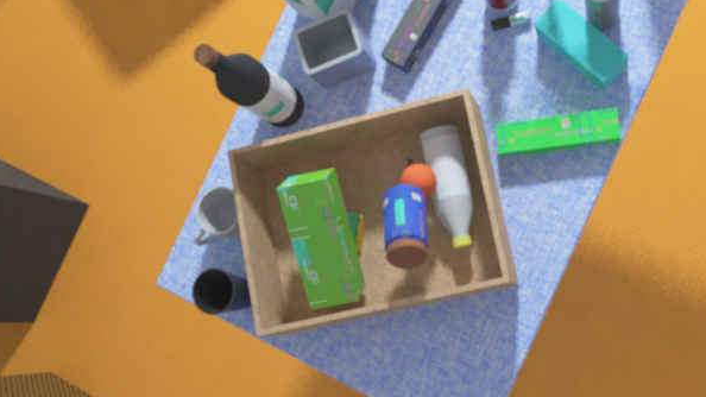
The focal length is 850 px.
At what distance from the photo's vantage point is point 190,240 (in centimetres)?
151.6

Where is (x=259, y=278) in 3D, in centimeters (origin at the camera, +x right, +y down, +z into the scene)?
(-14.8, 12.8, 136.6)

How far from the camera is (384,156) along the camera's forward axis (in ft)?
4.688

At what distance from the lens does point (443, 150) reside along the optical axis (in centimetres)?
133.7

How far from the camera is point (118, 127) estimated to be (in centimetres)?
241.6

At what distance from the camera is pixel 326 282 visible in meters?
1.329

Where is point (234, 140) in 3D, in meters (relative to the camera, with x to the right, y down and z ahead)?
(-0.208, -0.102, 1.519)

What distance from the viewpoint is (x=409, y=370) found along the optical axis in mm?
1368

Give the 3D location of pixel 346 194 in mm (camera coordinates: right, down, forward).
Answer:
(-11, -7, 1439)

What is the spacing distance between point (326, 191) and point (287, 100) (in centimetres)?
20.9

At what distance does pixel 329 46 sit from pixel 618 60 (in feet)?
1.622

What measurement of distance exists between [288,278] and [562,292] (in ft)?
2.684

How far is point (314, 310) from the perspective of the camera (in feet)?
4.681

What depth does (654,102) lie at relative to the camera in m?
1.990

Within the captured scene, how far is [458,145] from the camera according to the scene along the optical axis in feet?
4.428

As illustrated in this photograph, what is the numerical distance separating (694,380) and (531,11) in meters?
0.992
